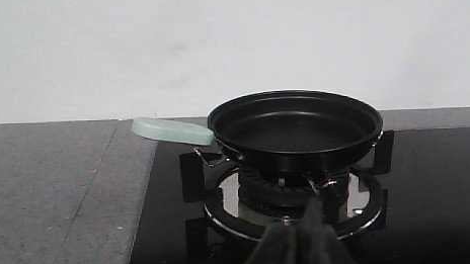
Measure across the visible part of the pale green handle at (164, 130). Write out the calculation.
Actual size ≈ 6.3 cm
Edge pixels: (131, 126), (213, 137)
Size in pixels = sqrt((213 - 131)^2 + (137 - 126)^2) = 83 px
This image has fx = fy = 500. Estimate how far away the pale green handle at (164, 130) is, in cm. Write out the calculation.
Depth = focal length * actual size / size in pixels = 500 * 6.3 / 83 = 38.0 cm
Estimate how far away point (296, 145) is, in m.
0.502
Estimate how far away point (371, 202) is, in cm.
47.9
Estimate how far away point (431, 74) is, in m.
0.777
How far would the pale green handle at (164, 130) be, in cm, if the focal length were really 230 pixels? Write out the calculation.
Depth = focal length * actual size / size in pixels = 230 * 6.3 / 83 = 17.5 cm
